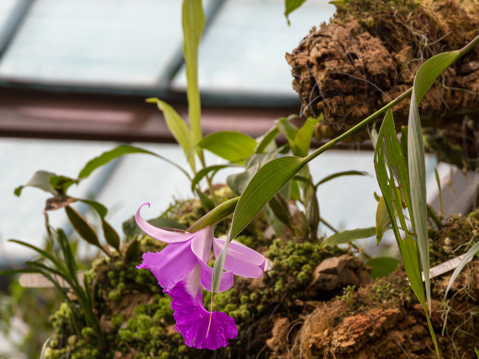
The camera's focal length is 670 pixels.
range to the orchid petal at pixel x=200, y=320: 0.539 m
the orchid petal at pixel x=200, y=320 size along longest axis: 0.063 m
